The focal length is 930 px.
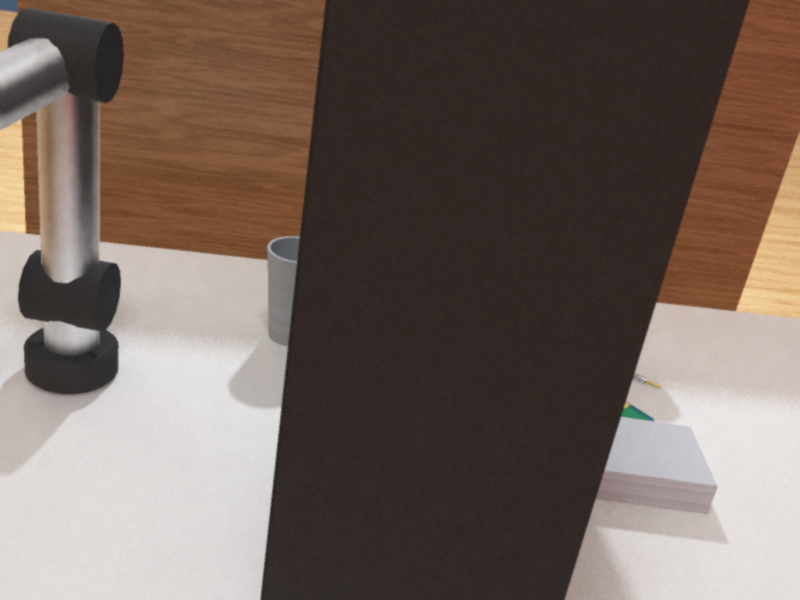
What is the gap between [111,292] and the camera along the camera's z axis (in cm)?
89.0

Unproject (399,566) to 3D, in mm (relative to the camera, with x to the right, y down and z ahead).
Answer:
(0, 172, 600)

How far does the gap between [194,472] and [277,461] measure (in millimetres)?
261

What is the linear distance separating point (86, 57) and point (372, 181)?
380mm

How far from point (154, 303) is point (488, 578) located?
2.004 ft

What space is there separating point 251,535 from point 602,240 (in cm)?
41.7

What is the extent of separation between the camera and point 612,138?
0.46m

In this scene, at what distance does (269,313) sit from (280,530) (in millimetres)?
456

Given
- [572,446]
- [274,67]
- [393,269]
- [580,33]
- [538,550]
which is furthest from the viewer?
[274,67]

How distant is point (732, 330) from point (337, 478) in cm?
82.7

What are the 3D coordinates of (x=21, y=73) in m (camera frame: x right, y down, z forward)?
(-0.295, -0.176, 0.723)

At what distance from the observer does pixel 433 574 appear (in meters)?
0.60

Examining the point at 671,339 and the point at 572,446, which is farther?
the point at 671,339

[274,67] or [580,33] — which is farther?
[274,67]

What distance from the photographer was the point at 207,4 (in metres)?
1.31

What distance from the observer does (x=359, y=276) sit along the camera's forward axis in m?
0.51

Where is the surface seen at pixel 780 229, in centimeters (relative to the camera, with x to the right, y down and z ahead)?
(154.0, -28.5, 375.9)

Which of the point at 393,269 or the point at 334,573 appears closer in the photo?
the point at 393,269

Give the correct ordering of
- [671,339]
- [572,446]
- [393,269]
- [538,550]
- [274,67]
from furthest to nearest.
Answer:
[274,67], [671,339], [538,550], [572,446], [393,269]

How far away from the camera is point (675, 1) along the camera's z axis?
1.422 ft

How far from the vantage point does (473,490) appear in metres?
0.57

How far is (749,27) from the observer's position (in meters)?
1.38

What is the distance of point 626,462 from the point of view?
0.87 meters
